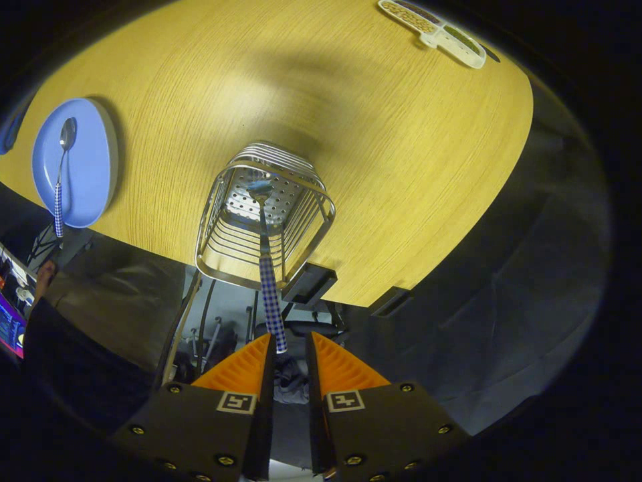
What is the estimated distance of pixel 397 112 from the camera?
0.627 ft

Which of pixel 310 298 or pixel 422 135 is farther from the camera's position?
pixel 310 298

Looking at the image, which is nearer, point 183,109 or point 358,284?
point 183,109

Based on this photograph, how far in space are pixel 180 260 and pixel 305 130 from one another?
0.268 meters

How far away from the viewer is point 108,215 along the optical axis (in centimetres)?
19.9

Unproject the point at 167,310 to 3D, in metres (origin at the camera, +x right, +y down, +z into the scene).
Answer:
(-0.362, 0.191, 0.405)

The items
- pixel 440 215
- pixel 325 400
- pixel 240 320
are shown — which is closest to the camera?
pixel 325 400

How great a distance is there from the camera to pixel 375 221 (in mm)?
283

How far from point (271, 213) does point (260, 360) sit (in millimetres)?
190

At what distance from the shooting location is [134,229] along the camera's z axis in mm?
225

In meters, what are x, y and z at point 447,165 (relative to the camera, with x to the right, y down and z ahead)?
(0.168, -0.113, 0.239)

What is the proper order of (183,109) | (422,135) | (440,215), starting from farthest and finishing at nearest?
(440,215) → (422,135) → (183,109)

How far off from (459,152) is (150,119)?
1.223ft

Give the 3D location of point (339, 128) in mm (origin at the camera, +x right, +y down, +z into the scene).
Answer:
(23, -133, 200)

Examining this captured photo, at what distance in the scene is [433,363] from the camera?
57.9cm

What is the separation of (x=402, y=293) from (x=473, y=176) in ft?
0.856

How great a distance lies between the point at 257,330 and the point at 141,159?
1.086m

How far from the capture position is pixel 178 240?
25.5cm

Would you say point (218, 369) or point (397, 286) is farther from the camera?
point (397, 286)

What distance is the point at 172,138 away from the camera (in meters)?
0.171

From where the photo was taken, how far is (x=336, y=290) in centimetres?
36.4

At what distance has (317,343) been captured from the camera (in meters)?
0.119

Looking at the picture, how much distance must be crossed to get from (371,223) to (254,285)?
19.9 centimetres
